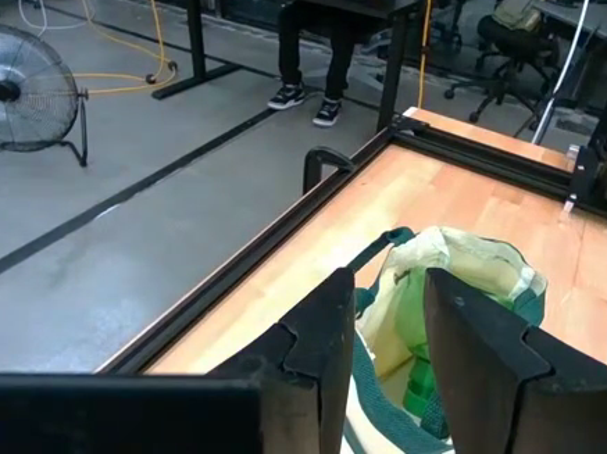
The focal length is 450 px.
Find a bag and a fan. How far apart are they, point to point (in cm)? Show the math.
Bag: at (516, 14), depth ≈ 296.2 cm
Fan: at (10, 97), depth ≈ 200.7 cm
Gap across the image ≈ 275.6 cm
Depth gap = 296.2 - 200.7 = 95.5 cm
Straight-line distance = sqrt(gap across the image^2 + depth gap^2) = sqrt(275.6^2 + 95.5^2) = 291.7 cm
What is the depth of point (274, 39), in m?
4.064
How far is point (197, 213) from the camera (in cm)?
196.9
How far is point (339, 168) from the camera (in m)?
0.704
